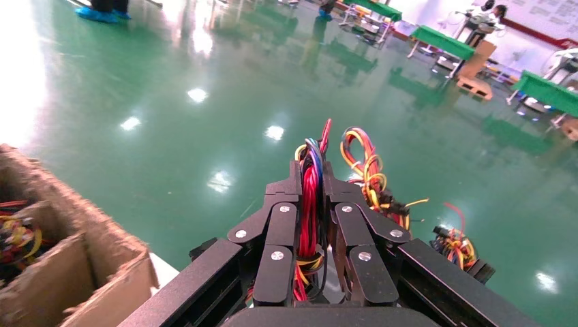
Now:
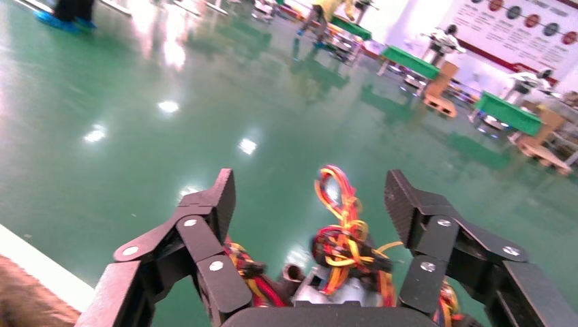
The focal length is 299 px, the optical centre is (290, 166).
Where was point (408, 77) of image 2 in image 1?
[440, 58]
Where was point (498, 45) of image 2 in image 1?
[543, 20]
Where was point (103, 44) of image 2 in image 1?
[137, 34]
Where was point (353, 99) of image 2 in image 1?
[381, 83]
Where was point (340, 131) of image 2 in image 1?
[367, 115]
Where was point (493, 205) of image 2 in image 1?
[530, 191]
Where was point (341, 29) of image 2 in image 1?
[369, 10]
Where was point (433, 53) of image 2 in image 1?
[469, 32]
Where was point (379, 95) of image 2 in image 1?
[408, 78]
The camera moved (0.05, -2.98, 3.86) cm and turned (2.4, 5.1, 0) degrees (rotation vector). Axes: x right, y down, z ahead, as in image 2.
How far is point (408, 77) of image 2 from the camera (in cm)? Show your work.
Match in image 1: (440, 58)
Lens distortion: small
Without the rotation = (440, 58) rotated by (-2.4, -5.1, 0) degrees = (406, 76)
Disparity in x = 406 − 408 = -2 px, too small to triangulate
Depth by eye ≈ 572.0 cm
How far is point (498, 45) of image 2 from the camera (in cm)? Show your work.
Match in image 1: (543, 20)
Lens distortion: small
Without the rotation = (543, 20) rotated by (-2.4, -5.1, 0) degrees = (496, 44)
Disparity in x = 496 − 498 = -2 px, too small to triangulate
Depth by eye ≈ 614.4 cm
